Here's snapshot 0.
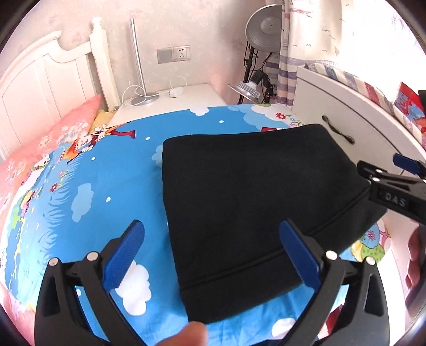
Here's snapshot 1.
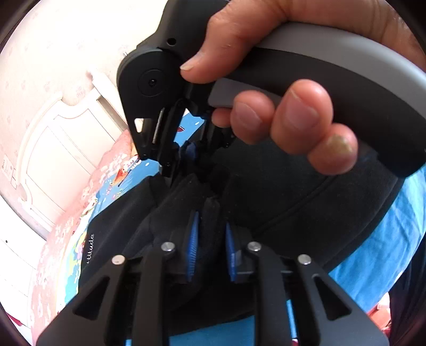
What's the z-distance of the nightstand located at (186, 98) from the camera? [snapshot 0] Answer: It's 68.4 centimetres away.
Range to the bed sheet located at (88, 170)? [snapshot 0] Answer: About 33.3 centimetres from the camera.
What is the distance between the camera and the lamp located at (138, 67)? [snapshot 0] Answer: Close to 62.8 centimetres.
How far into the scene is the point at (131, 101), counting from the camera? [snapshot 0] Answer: Maybe 73.1 centimetres.
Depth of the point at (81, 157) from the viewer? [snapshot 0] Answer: That's 37.6 centimetres.
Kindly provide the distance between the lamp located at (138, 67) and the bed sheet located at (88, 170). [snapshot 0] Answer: Just about 60.9 centimetres.
